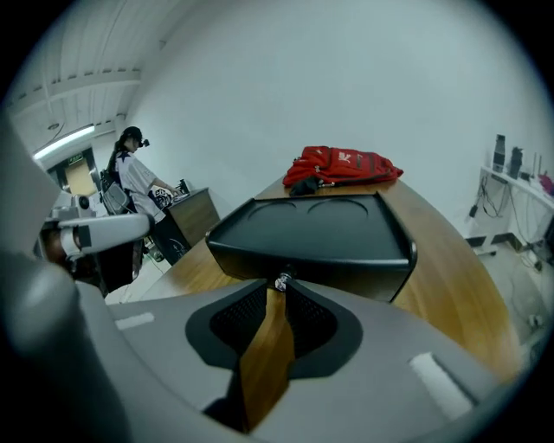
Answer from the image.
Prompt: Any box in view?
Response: Yes

